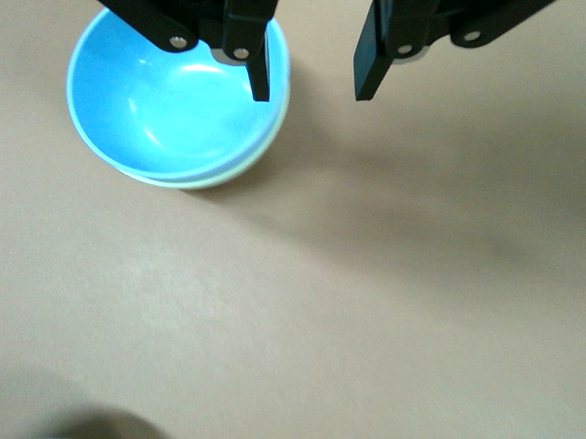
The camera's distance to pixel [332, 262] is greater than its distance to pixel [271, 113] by 4.1 cm.
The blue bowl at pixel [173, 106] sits 26.1 cm from the camera.
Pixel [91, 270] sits 25.5 cm from the camera.
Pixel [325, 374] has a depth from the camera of 24.2 cm.
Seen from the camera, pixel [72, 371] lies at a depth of 24.1 cm.
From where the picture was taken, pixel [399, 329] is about 24.8 cm away.
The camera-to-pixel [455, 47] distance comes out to 29.3 cm.
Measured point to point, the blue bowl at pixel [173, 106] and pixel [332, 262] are 16.4 cm apart.
